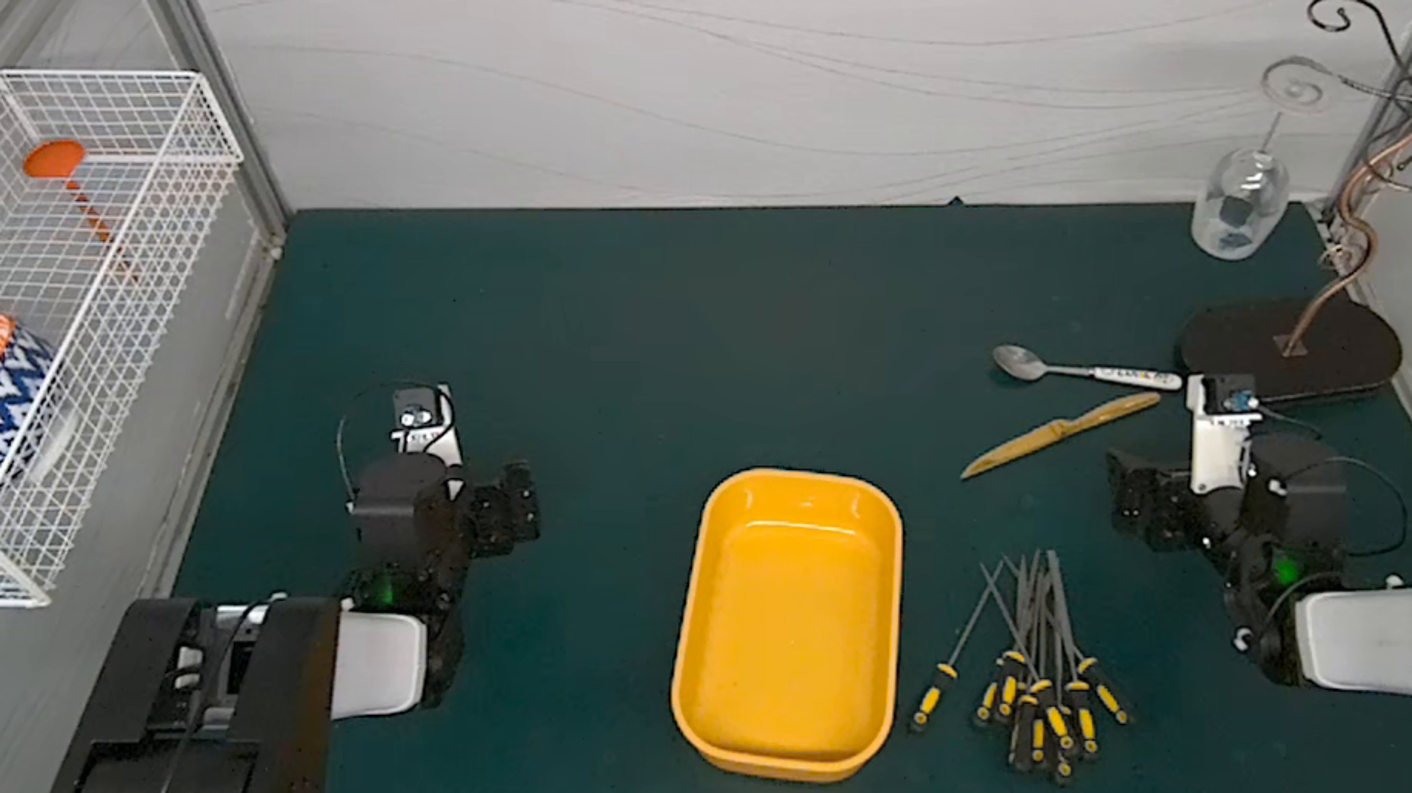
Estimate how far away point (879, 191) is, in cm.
124.4
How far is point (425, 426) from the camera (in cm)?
83.1
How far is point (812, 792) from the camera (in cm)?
84.4
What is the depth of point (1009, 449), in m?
1.04
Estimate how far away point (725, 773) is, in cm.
84.8
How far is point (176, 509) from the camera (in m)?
1.06
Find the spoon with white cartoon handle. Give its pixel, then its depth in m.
(1006, 358), 1.095 m
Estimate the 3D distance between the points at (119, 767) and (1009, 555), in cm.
69.4
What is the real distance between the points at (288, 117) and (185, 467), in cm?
36.7
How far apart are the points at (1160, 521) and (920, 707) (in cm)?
23.8
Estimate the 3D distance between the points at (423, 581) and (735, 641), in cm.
28.6
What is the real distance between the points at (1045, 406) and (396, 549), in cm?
62.1
